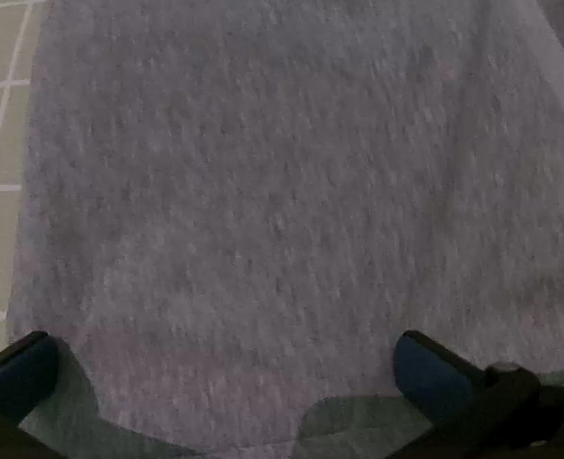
> Please report the distance between the lens and the surface at <306, 319>. Measure in mm. No need to be exact.
153 mm.
> What's the depth of the surface at <354, 275> in this frame in mm? No need to be exact.
159 mm.
> The surface at <59, 118> — depth in mm? No need to be exact.
172 mm.
> Camera-to-surface at <84, 270> range in mm? No need to be exact.
153 mm.
> Which is closest to the camera between the surface at <91, 302> and the surface at <497, 81>?
The surface at <91, 302>.
> From this vantage point, how far off is the surface at <165, 7> in mm? No need to be exact.
189 mm.
